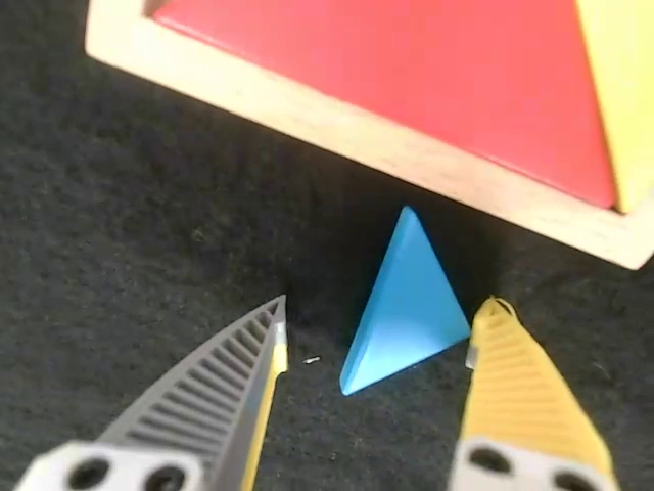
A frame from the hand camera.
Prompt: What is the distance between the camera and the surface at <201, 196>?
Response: 110 millimeters

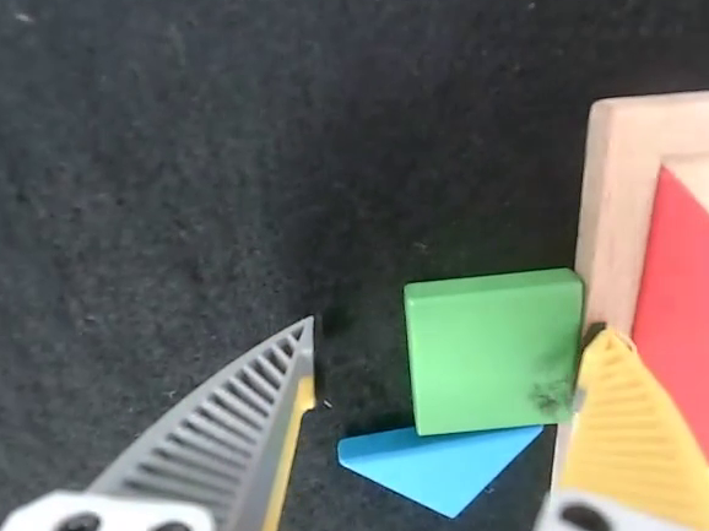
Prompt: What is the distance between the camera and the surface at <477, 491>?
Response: 129 millimeters

